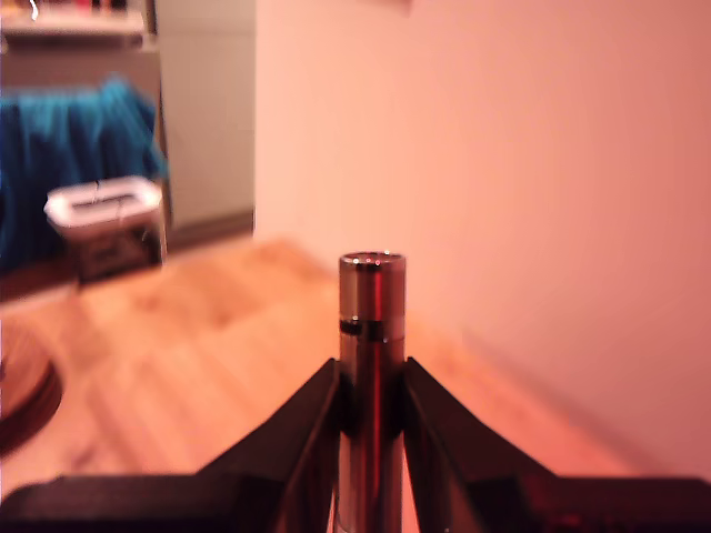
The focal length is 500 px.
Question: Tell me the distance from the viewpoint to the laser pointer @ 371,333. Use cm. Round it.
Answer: 11 centimeters

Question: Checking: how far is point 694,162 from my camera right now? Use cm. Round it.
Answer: 40 centimeters

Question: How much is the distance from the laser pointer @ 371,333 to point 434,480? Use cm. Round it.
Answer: 3 centimeters

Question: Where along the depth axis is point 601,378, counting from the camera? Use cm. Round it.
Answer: 50 centimeters

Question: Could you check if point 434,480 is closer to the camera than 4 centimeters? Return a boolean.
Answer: false

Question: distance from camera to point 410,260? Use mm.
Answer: 660 millimeters

